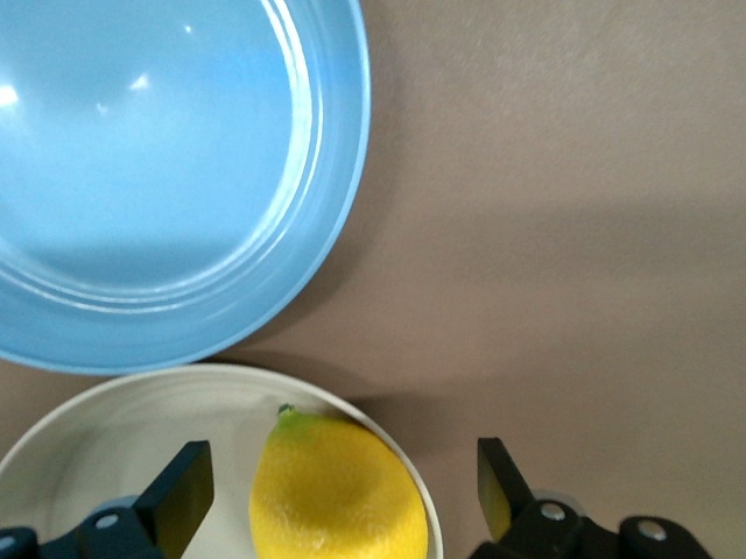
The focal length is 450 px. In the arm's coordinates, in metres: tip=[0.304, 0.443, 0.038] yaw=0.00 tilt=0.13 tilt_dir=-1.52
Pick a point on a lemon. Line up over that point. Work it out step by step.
Lemon: pixel (338, 495)
Where the gripper would land: (348, 410)
Error right in the picture ~ -0.003 m
Error up in the picture ~ -0.019 m
Picture right, in the arm's axes = (cos(yaw), sin(yaw)) = (cos(0.00), sin(0.00)) = (1.000, 0.000)
Picture up, in the arm's axes = (-sin(yaw), cos(yaw)) = (0.000, 1.000)
Move = error right * picture right + error up * picture up = -0.003 * (1.000, 0.000) + (-0.019) * (0.000, 1.000) = (-0.003, -0.019) m
Target = tip + move = (0.304, 0.443) + (-0.003, -0.019) = (0.301, 0.424) m
Length of the move = sqrt((-0.003)**2 + (-0.019)**2) = 0.019 m
Lined up before moving (within 0.02 m)? 0.019 < 0.02, so yes
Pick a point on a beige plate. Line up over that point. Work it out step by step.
Beige plate: pixel (105, 450)
Where the gripper would land: (348, 410)
Error right in the picture ~ -0.114 m
Error up in the picture ~ -0.027 m
Picture right, in the arm's axes = (cos(yaw), sin(yaw)) = (cos(0.00), sin(0.00)) = (1.000, 0.000)
Picture up, in the arm's axes = (-sin(yaw), cos(yaw)) = (0.000, 1.000)
Move = error right * picture right + error up * picture up = -0.114 * (1.000, 0.000) + (-0.027) * (0.000, 1.000) = (-0.114, -0.027) m
Target = tip + move = (0.304, 0.443) + (-0.114, -0.027) = (0.190, 0.416) m
Length of the move = sqrt((-0.114)**2 + (-0.027)**2) = 0.117 m
Lined up before moving (within 0.02 m)? 0.117 >= 0.02, so no
